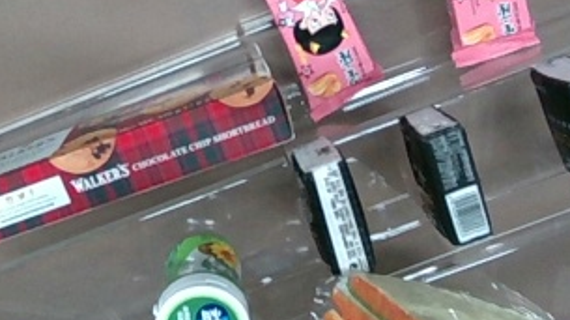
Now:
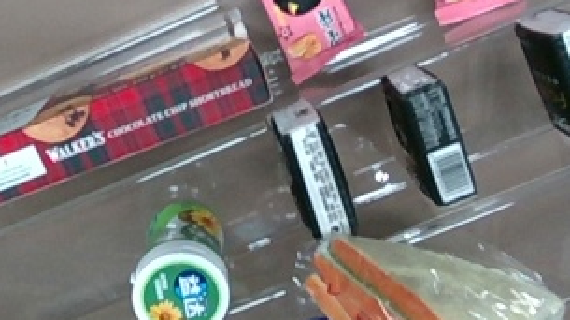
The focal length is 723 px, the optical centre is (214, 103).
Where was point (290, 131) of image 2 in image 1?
[312, 169]
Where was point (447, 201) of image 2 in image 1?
[464, 241]
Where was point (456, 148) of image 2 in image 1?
[474, 190]
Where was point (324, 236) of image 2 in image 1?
[342, 273]
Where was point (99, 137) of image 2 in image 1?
[124, 169]
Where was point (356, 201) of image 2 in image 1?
[373, 238]
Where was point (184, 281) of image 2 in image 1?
[206, 314]
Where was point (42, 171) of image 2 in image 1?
[66, 201]
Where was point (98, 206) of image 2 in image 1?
[116, 235]
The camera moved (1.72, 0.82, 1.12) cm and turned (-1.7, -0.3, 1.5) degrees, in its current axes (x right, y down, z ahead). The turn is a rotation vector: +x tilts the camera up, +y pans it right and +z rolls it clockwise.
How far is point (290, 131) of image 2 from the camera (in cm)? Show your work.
Match in image 1: (312, 169)
Lens distortion: small
Corrected for the turn = (312, 169) rotated by (1.7, 0.3, -1.5) degrees = (317, 145)
Disparity in x = 317 - 290 = 27 px
Pixels from centre = 317 - 214 = 103 px
Depth = (focal length * move right - pixels from centre * move ahead) / disparity = (723 * 1.72 - 103 * 1.12) / 27 = (1243.56 - 115.36) / 27 = 1128.2 / 27 = 41.8 cm
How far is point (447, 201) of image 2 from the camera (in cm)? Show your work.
Match in image 1: (464, 241)
Lens distortion: small
Corrected for the turn = (464, 241) rotated by (1.7, 0.3, -1.5) degrees = (470, 213)
Disparity in x = 470 - 447 = 23 px
Pixels from centre = 470 - 214 = 256 px
Depth = (focal length * move right - pixels from centre * move ahead) / disparity = (723 * 1.72 - 256 * 1.12) / 23 = (1243.56 - 286.72) / 23 = 956.84 / 23 = 41.6 cm
